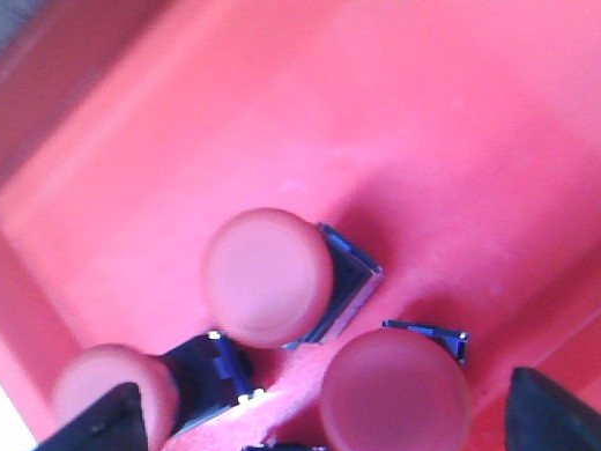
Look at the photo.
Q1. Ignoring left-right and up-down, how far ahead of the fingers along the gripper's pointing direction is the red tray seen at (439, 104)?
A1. 13.6 centimeters

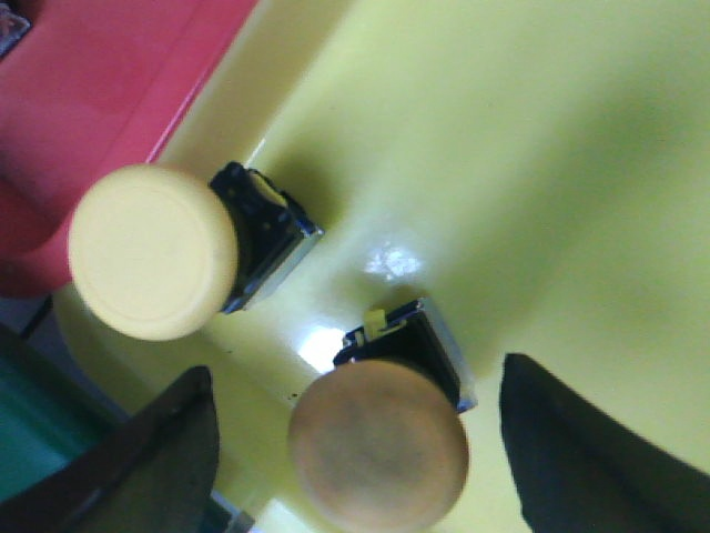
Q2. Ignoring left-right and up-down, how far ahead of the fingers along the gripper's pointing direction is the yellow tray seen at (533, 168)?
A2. 7.6 centimeters

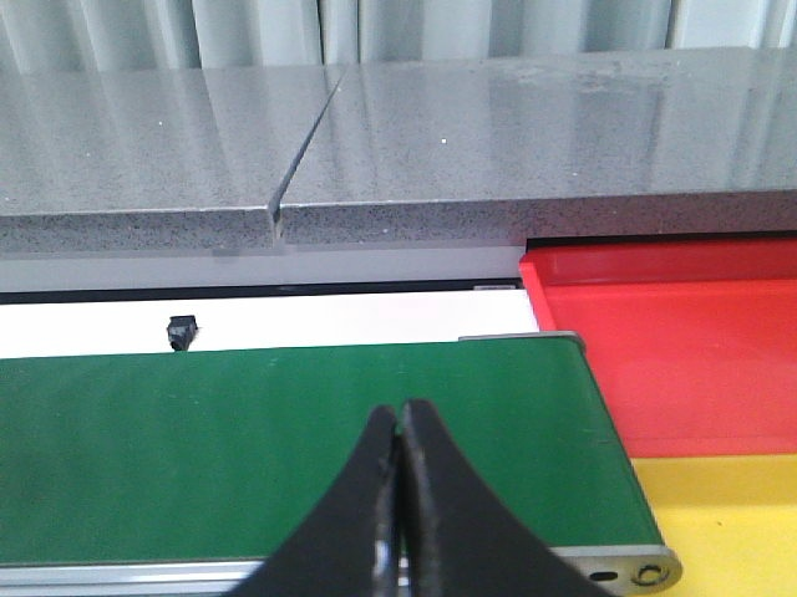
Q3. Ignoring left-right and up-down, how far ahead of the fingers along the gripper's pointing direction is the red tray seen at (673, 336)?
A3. 35.4 centimeters

